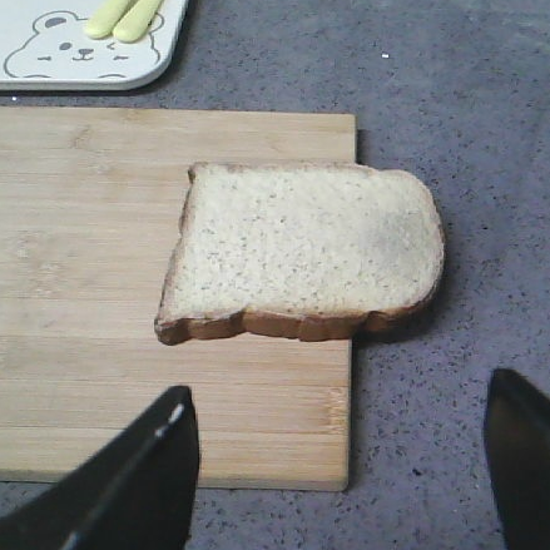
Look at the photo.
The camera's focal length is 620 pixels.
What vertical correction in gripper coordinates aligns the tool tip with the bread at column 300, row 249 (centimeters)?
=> Go 3.6 cm down.
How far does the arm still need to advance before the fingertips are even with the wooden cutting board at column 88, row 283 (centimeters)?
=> That'd be 19.6 cm.
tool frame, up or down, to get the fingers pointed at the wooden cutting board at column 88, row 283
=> Move the gripper down.
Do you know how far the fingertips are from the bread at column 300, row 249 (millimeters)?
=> About 199 mm straight-line.
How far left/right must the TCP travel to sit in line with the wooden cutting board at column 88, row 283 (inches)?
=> From here, 5.2 in left.
